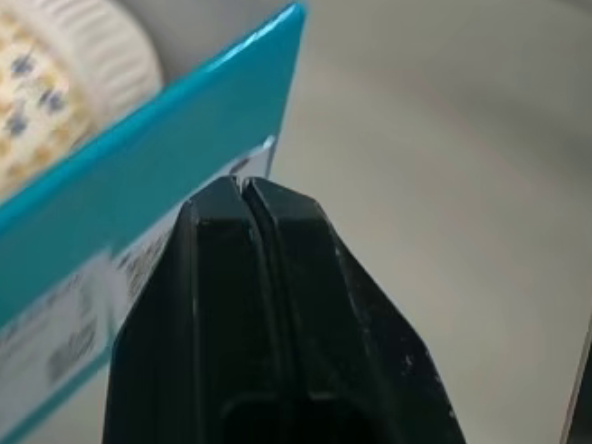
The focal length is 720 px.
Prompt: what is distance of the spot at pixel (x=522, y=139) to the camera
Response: Close to 27.1 cm.

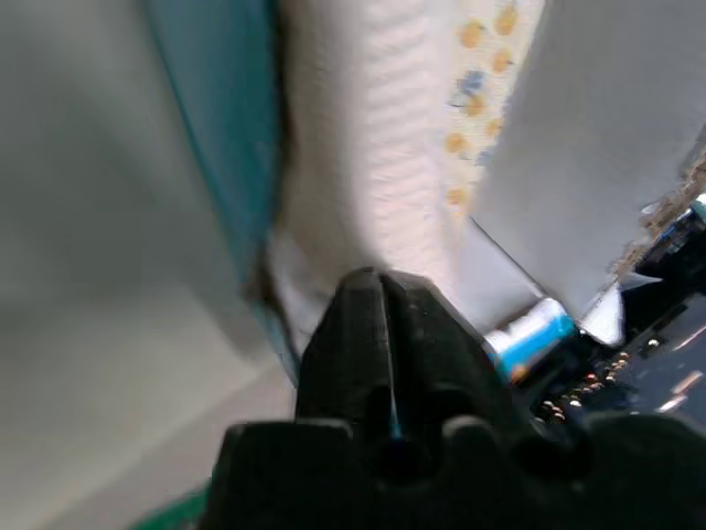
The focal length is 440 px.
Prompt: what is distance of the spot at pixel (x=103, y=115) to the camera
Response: Close to 10.0 cm.

